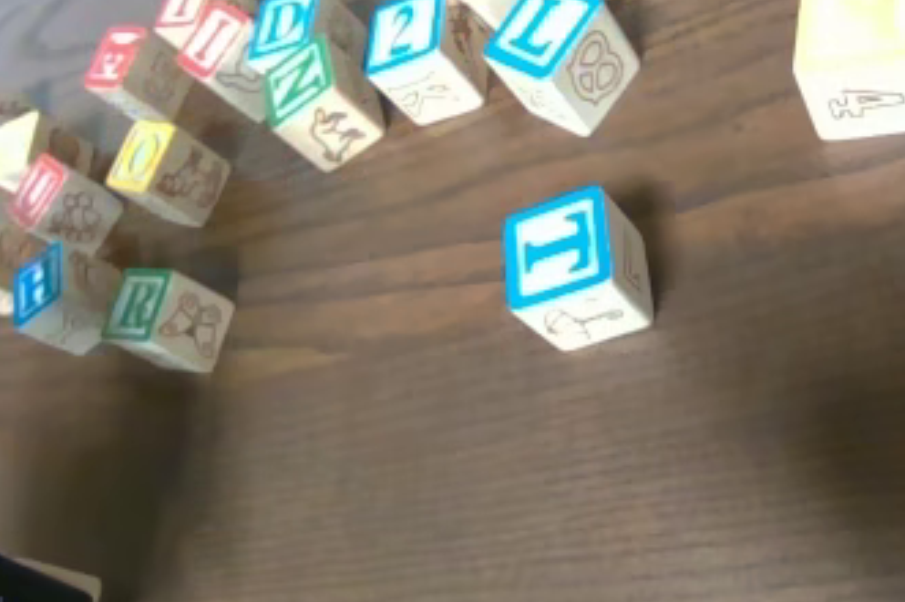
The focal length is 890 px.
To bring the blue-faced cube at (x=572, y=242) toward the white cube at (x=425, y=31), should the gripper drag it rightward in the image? No
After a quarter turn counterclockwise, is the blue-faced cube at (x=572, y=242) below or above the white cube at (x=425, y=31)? Above
